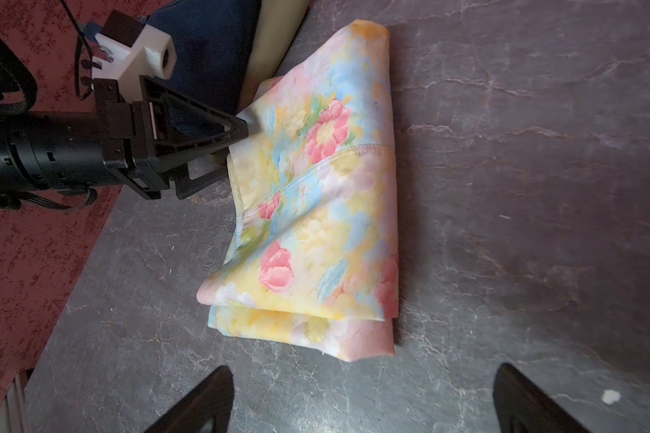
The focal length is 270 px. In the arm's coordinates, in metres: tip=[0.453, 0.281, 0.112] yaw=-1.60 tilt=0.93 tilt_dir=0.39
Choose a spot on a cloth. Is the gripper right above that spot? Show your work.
Cloth: pixel (304, 286)
Where the gripper would land: (430, 364)
Error right in the picture ≈ -0.070 m
Error up in the picture ≈ 0.045 m
Picture right, in the arm's axes = (cos(yaw), sin(yaw)) = (cos(-1.60), sin(-1.60)) = (-0.029, -1.000)
Picture up, in the arm's axes = (-sin(yaw), cos(yaw)) = (1.000, -0.029)
Move = error right × picture right + error up × picture up = -0.070 × (-0.029, -1.000) + 0.045 × (1.000, -0.029) = (0.047, 0.069) m
Target = tip + move = (0.453, 0.281) + (0.047, 0.069) = (0.500, 0.350) m
Length of the move = √(0.047² + 0.069²) = 0.083 m
Lined up (within 0.02 m)? 0.083 ≥ 0.02, so no
